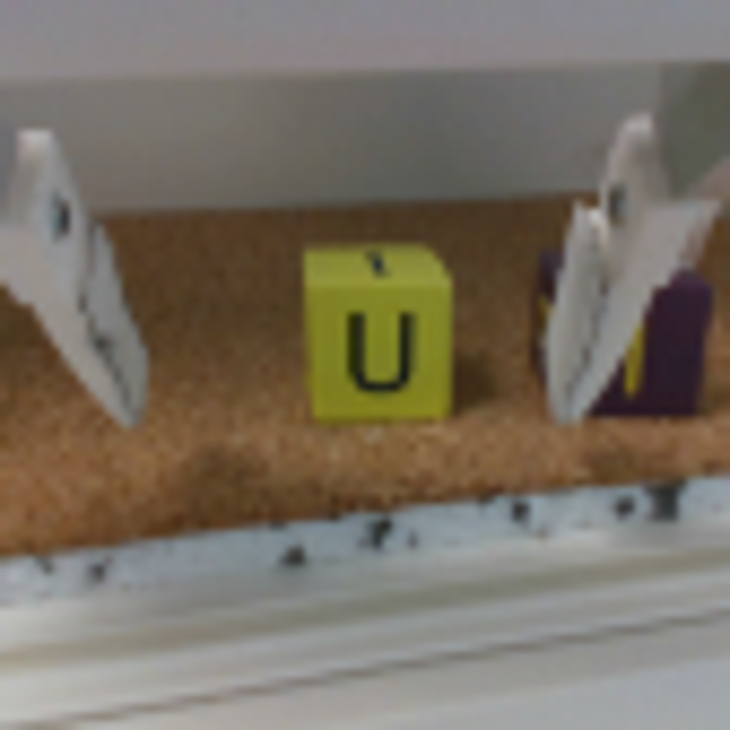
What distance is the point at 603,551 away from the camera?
191 millimetres

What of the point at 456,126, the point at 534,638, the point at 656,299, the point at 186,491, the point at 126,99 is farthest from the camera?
the point at 456,126

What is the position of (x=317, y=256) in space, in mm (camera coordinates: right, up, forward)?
(-14, 27, 228)

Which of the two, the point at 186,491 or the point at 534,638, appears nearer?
the point at 534,638

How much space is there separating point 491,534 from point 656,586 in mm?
34

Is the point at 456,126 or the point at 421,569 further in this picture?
the point at 456,126

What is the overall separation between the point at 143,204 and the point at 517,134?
0.194m

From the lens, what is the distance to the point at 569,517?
7.77 inches

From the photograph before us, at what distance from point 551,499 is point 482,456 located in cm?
1.8

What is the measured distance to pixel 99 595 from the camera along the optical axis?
0.575ft

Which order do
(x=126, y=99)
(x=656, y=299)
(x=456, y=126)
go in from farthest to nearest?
1. (x=456, y=126)
2. (x=126, y=99)
3. (x=656, y=299)

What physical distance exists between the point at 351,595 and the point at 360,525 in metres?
0.016

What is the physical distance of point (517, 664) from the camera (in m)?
0.159

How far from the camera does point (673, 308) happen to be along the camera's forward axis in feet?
0.697

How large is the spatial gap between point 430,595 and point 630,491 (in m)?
0.054

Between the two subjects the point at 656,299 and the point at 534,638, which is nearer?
the point at 534,638

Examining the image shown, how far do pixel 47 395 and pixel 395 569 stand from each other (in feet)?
0.342

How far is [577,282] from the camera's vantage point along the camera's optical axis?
0.170m

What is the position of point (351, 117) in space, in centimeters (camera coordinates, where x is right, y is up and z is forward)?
(-1.1, 12.4, 45.6)

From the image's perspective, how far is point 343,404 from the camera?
0.215 m

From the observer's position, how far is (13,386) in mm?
237

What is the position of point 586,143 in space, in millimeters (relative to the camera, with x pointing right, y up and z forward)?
(113, 118, 487)

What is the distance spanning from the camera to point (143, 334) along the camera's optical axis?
0.276 m
